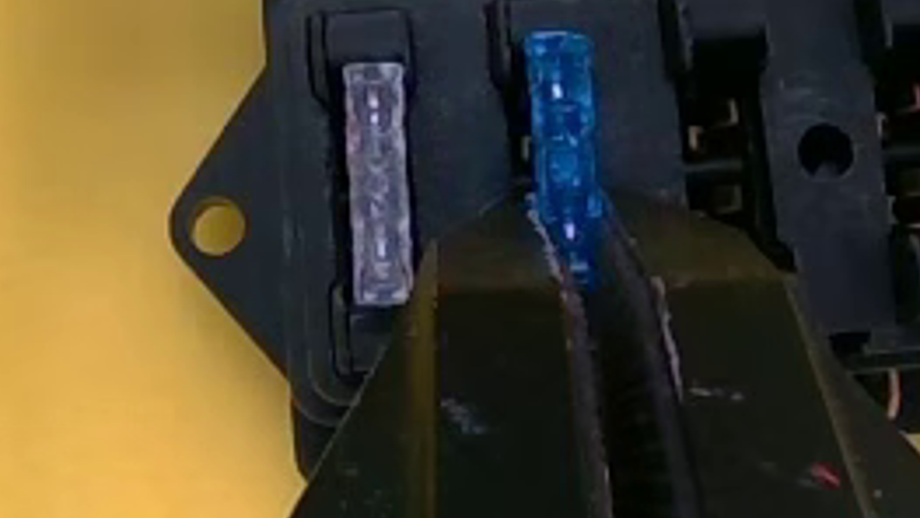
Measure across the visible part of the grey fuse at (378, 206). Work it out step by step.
Real size ~ 1.9 cm
Edges: (371, 65), (384, 309)
Size in the image = sqrt((384 - 371)**2 + (309 - 65)**2) = 244 px
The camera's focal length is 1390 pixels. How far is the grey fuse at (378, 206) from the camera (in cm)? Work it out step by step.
Distance from the camera = focal length * real size / size in the image = 1390 * 1.9 / 244 = 10.8 cm
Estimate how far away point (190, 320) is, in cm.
13.5
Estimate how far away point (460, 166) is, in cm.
11.2
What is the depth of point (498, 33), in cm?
11.3
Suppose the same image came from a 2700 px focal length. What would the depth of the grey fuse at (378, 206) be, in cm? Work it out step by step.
Distance from the camera = focal length * real size / size in the image = 2700 * 1.9 / 244 = 21.0 cm
